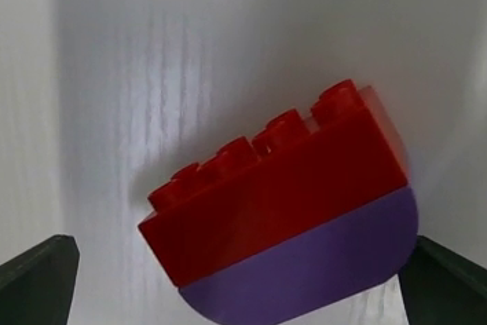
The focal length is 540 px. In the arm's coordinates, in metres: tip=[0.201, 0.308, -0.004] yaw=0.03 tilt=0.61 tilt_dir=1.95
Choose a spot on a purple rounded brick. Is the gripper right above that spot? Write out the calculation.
Purple rounded brick: pixel (304, 265)
Going straight down, the gripper lands at: (234, 251)
Error right in the image ≈ 0.022 m
Error up in the image ≈ 0.007 m (as if seen from straight overhead; perspective puts the point's pixel below the landing spot)
Image right, in the arm's axes = (cos(yaw), sin(yaw)) = (cos(0.03), sin(0.03)) = (1.000, 0.030)
Image up, in the arm's axes = (-sin(yaw), cos(yaw)) = (-0.030, 1.000)
Move = error right × image right + error up × image up = 0.022 × (1.000, 0.030) + 0.007 × (-0.030, 1.000) = (0.022, 0.008) m
Goal = tip + move = (0.201, 0.308) + (0.022, 0.008) = (0.223, 0.316) m
Length of the move = √(0.022² + 0.008²) = 0.023 m
Lined up (within 0.02 m)? 0.023 ≥ 0.02, so no
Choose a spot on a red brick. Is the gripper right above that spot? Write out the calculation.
Red brick: pixel (270, 187)
Going straight down, the gripper lands at: (234, 251)
Error right in the image ≈ 0.014 m
Error up in the image ≈ 0.026 m
Image right, in the arm's axes = (cos(yaw), sin(yaw)) = (cos(0.03), sin(0.03)) = (1.000, 0.030)
Image up, in the arm's axes = (-sin(yaw), cos(yaw)) = (-0.030, 1.000)
Move = error right × image right + error up × image up = 0.014 × (1.000, 0.030) + 0.026 × (-0.030, 1.000) = (0.013, 0.026) m
Goal = tip + move = (0.201, 0.308) + (0.013, 0.026) = (0.214, 0.334) m
Length of the move = √(0.013² + 0.026²) = 0.029 m
Lined up (within 0.02 m)? 0.029 ≥ 0.02, so no
